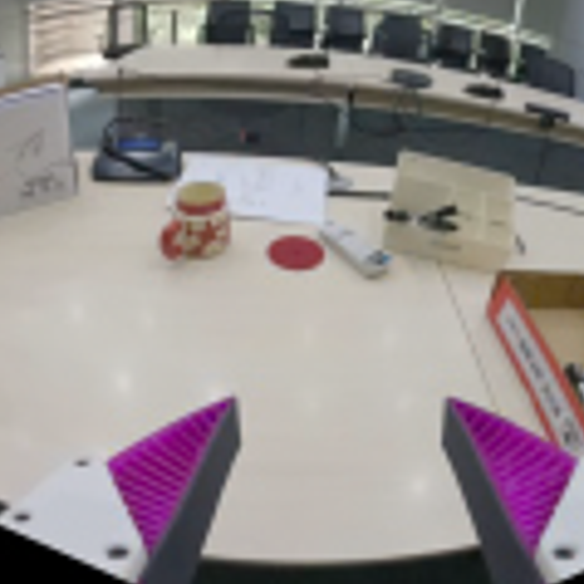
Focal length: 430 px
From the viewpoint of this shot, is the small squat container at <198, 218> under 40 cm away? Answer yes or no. no
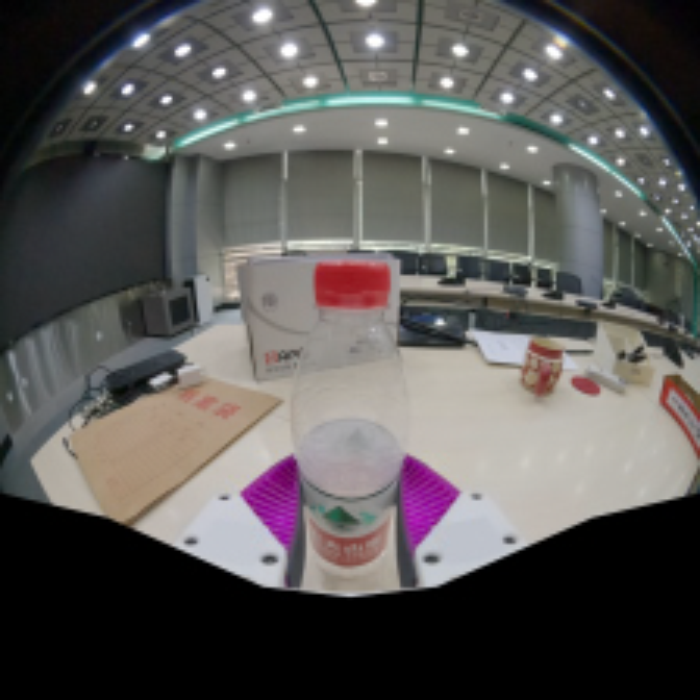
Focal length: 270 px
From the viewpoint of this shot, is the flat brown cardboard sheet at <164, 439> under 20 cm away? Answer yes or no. no
